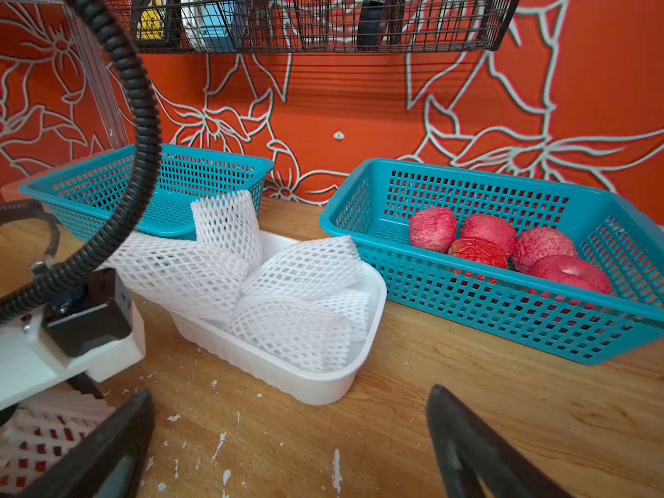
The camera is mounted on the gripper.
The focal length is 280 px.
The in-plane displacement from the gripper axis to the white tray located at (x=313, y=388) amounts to 17 mm to the right and 125 mm down.
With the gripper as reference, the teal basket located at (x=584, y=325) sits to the right.
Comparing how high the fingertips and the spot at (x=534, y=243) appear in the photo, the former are lower.
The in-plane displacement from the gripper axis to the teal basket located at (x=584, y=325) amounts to 285 mm to the right and 103 mm down.
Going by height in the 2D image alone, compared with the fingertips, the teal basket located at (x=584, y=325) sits higher.
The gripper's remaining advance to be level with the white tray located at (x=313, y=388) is 101 mm.
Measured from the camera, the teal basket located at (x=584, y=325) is 273 mm away.
